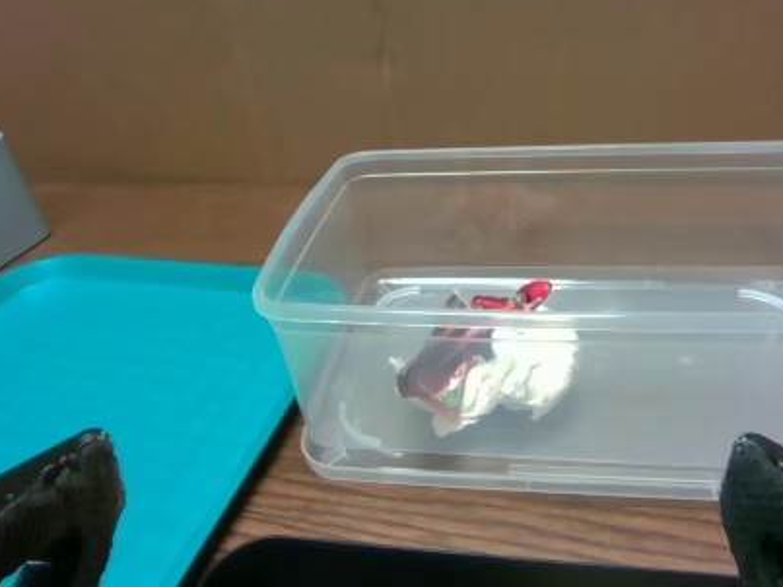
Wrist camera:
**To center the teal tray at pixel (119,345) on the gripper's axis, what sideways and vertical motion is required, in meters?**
Go 0.209 meters left and 0.179 meters down.

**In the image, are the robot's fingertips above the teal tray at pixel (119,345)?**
No.

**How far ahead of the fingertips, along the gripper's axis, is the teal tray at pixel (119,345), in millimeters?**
291 millimeters or so.

